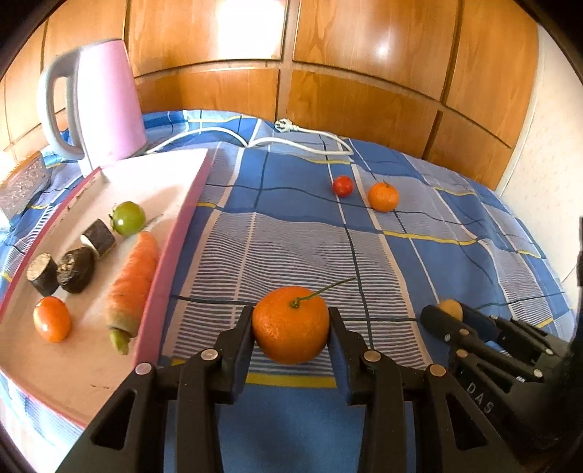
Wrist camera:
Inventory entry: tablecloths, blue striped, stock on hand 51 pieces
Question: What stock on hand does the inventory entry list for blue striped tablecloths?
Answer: The entry lists 51 pieces on hand.

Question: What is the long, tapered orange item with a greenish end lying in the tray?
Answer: It looks like a carrot.

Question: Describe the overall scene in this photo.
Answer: A table covered with a blue striped and checked cloth stands in front of wooden panels. A pink-rimmed tray of mixed produce is on the left, a few small round items lie on the cloth, and black robotic grippers reach in from the bottom and right.

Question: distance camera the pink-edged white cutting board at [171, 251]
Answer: 142 mm

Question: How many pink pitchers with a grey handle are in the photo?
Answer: Just one.

